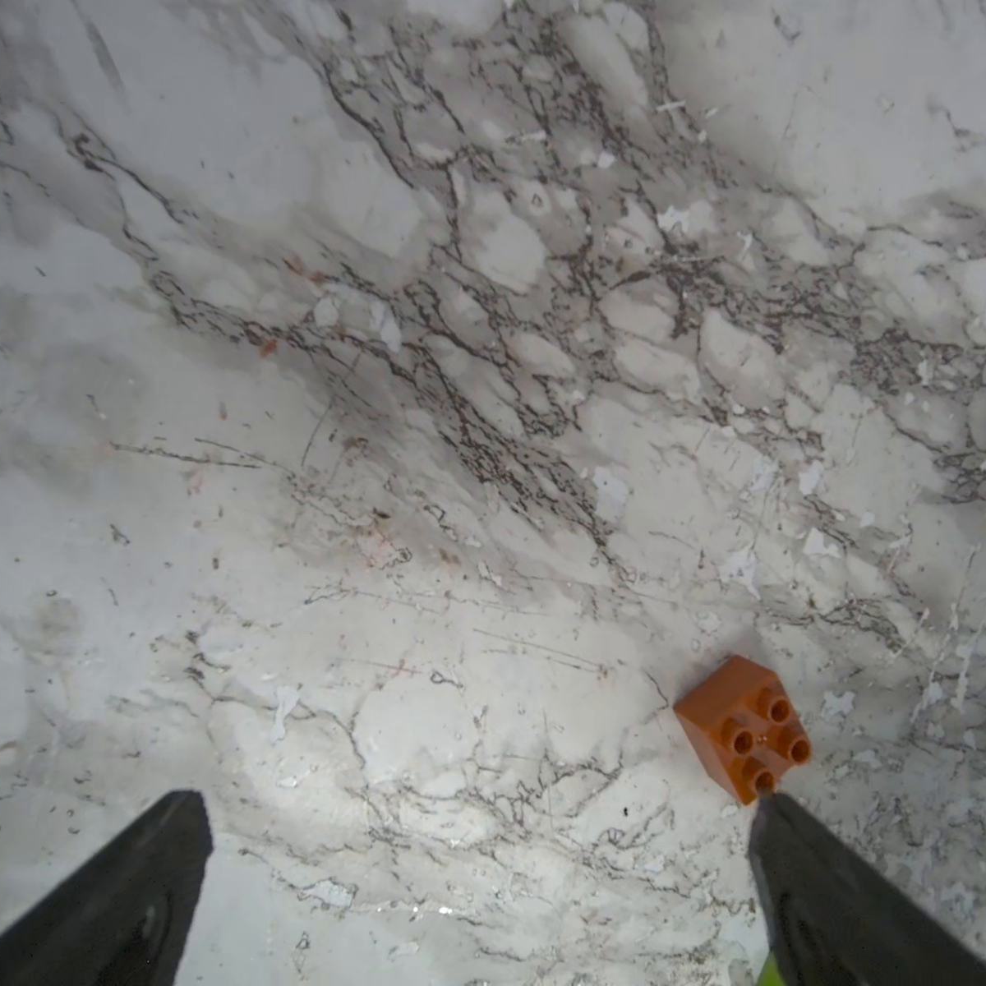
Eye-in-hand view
> distance left right from fingers to the orange brick at 742,725? Answer in a sentence.
The left/right displacement of the orange brick at 742,725 relative to the tool tip is 9.0 centimetres to the right.
> How far does the hand need to go straight ahead to be even with the orange brick at 742,725? Answer in a sentence.
Measured along the approach axis, the fingertips are short of the orange brick at 742,725 by 6.9 centimetres.
